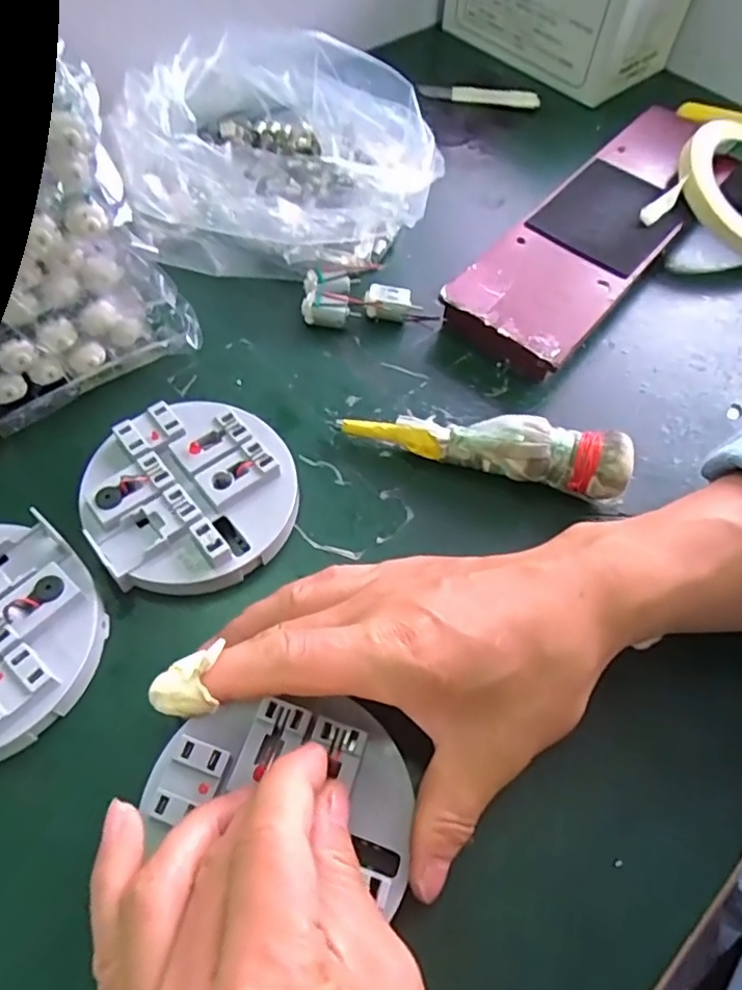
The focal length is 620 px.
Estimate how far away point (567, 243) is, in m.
0.410
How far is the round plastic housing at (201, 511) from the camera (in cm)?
31.2
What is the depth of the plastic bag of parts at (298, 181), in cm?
41.4
